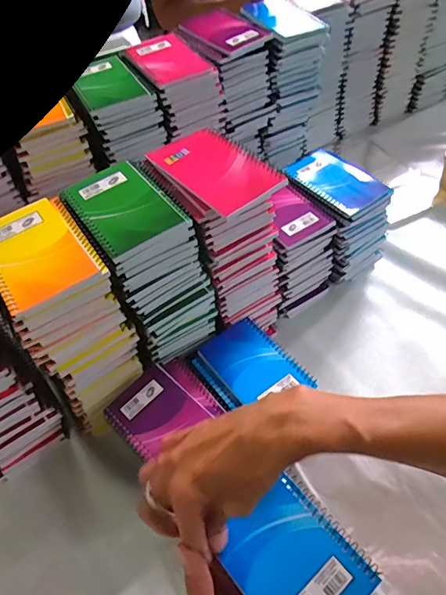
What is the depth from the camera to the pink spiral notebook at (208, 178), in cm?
48.4
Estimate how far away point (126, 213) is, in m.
0.454
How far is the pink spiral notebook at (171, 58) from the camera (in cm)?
63.3
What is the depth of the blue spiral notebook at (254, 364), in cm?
54.3
